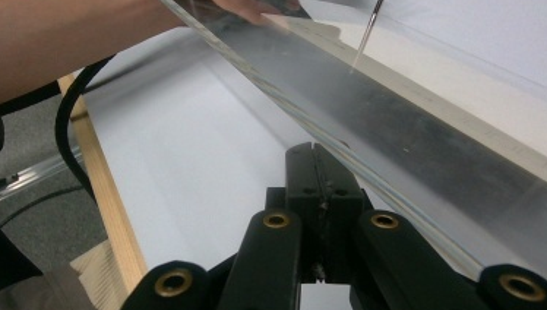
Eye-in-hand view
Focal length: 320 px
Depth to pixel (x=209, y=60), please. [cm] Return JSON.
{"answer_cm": 33.0}
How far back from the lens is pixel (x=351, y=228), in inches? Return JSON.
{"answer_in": 2.9}
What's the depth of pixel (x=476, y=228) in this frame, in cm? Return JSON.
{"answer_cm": 17.7}
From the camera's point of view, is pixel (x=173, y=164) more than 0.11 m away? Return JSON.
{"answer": true}
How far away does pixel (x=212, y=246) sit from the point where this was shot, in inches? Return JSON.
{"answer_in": 7.8}
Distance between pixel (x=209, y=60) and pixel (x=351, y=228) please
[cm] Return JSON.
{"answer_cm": 29.2}
